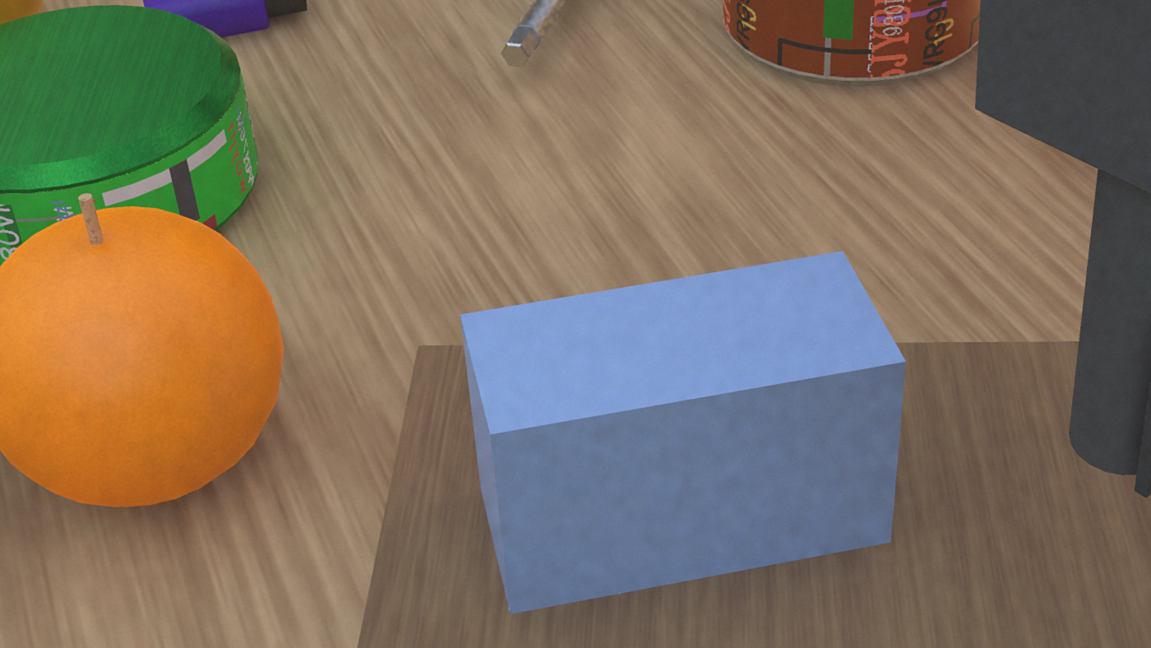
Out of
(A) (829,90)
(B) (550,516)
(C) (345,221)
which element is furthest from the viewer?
(A) (829,90)

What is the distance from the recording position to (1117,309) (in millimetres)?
179

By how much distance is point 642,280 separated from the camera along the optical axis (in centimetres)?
40.4

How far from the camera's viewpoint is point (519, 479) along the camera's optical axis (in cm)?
30.3

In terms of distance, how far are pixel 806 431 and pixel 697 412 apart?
0.022 metres

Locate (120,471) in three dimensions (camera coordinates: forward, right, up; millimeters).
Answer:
(325, -85, -28)

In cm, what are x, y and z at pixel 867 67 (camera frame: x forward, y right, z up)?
(46.0, 7.8, 6.8)

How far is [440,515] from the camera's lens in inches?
13.58

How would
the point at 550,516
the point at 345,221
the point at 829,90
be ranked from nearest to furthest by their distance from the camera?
the point at 550,516 < the point at 345,221 < the point at 829,90

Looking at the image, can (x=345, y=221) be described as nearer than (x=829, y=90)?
Yes

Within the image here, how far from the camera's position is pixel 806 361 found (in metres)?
0.306

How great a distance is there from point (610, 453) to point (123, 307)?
3.71 inches

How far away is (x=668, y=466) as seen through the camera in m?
0.308

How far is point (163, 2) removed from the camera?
497 millimetres

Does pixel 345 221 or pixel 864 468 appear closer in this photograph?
pixel 864 468

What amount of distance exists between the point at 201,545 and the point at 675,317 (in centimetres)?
10.6

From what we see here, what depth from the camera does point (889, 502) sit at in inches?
12.82

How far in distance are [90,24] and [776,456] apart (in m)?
0.232

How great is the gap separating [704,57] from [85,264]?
215 millimetres

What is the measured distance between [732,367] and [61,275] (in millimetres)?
126

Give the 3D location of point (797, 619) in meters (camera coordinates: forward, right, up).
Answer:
(0.318, 0.041, -0.054)

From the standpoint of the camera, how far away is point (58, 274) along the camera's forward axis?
1.060 ft

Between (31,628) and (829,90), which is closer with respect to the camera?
(31,628)
